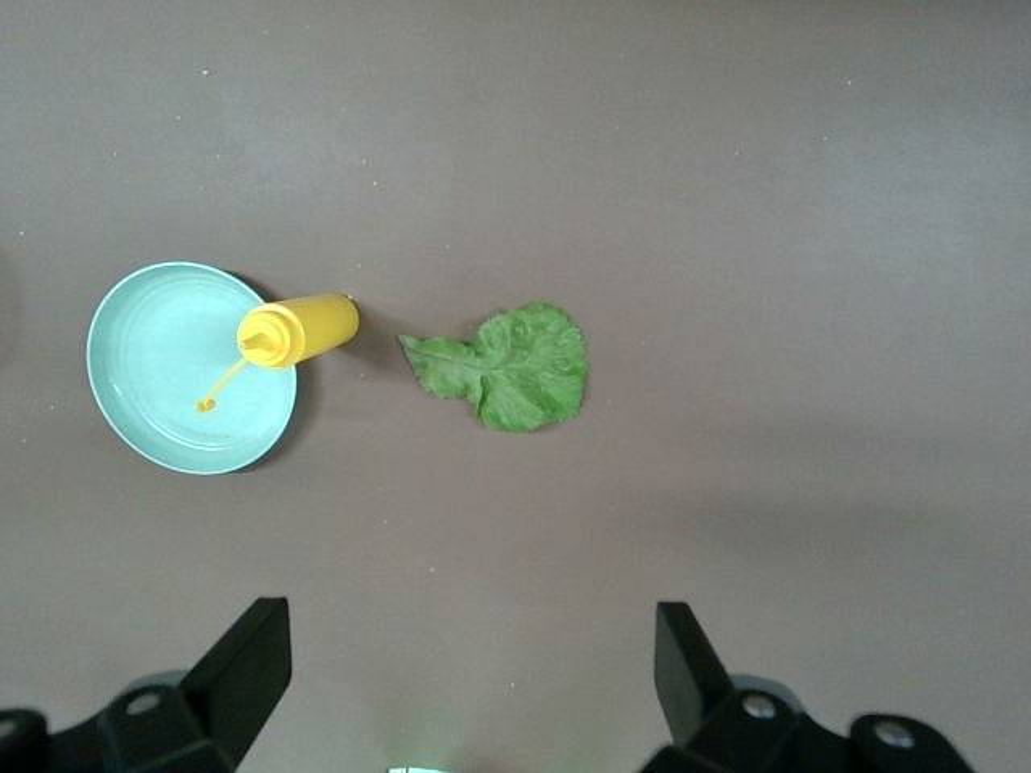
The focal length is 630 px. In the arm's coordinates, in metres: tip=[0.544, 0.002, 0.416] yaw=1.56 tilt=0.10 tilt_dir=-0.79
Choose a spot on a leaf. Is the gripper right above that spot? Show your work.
Leaf: pixel (521, 371)
Where the gripper would land: (533, 372)
Error right in the picture ≈ -0.011 m
Error up in the picture ≈ 0.001 m
Picture right, in the arm's axes = (cos(yaw), sin(yaw)) = (cos(1.56), sin(1.56)) = (0.011, 1.000)
Picture up, in the arm's axes = (-sin(yaw), cos(yaw)) = (-1.000, 0.011)
Move = error right × picture right + error up × picture up = -0.011 × (0.011, 1.000) + 0.001 × (-1.000, 0.011) = (-0.001, -0.011) m
Goal = tip + move = (0.544, 0.002) + (-0.001, -0.011) = (0.543, -0.009) m
Distance to move = √((-0.001)² + (-0.011)²) = 0.011 m
Lined up (within 0.02 m)? 0.011 < 0.02, so yes
